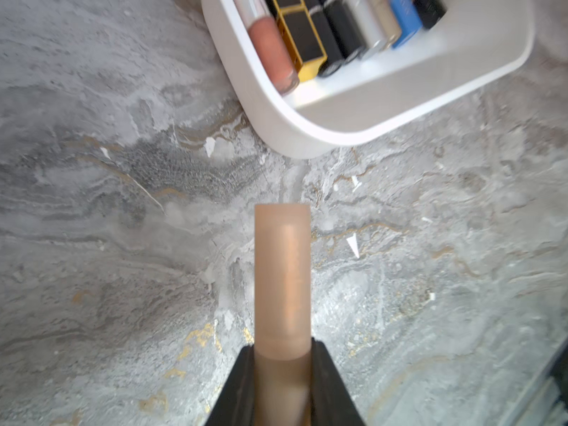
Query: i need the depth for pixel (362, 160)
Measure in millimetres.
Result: Looks like 204 mm.
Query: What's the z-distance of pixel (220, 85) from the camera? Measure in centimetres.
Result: Around 17.0 cm.
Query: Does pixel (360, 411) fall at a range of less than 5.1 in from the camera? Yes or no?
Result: no
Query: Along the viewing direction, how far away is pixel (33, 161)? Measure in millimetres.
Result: It's about 131 mm away.
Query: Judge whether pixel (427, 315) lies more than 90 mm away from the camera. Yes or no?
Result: yes
